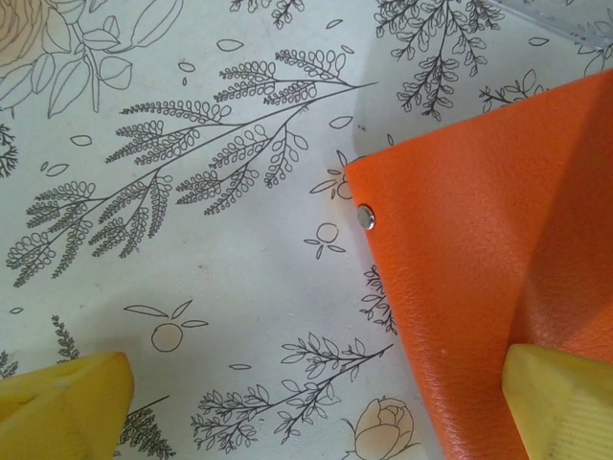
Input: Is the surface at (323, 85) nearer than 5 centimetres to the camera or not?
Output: No.
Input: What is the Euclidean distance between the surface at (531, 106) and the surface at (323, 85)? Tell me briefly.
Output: About 5.2 centimetres apart.
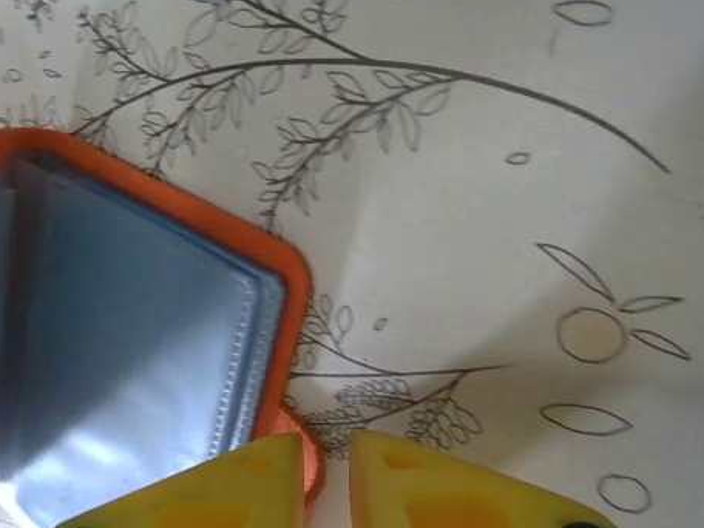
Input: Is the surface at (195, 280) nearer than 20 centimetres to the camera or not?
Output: Yes.
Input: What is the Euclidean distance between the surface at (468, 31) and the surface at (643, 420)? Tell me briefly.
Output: About 5.7 centimetres apart.
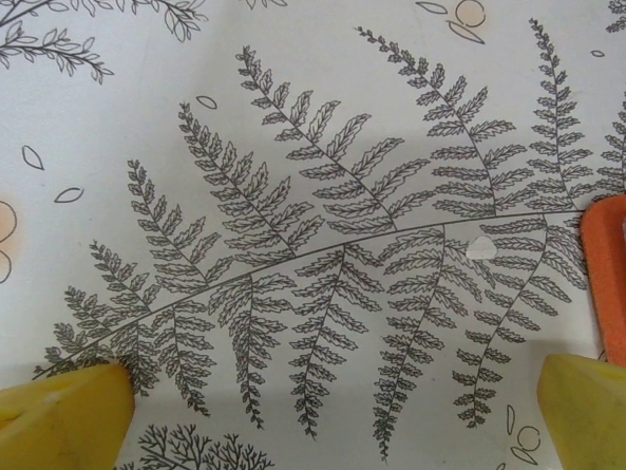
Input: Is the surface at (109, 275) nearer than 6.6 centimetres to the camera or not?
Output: No.
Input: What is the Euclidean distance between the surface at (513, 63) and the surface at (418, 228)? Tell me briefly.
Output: About 4.8 centimetres apart.
